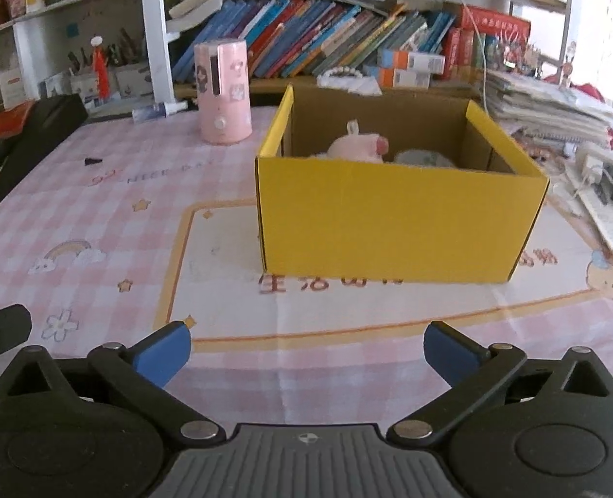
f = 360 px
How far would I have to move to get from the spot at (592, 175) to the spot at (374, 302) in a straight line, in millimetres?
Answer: 478 mm
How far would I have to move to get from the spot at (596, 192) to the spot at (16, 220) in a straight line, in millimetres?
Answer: 900 mm
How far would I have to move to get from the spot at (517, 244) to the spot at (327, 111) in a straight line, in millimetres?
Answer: 276 mm
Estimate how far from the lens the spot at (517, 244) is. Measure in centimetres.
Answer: 29 cm
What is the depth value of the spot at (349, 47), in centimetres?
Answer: 72 cm
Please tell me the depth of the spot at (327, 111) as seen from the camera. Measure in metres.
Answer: 0.43 m
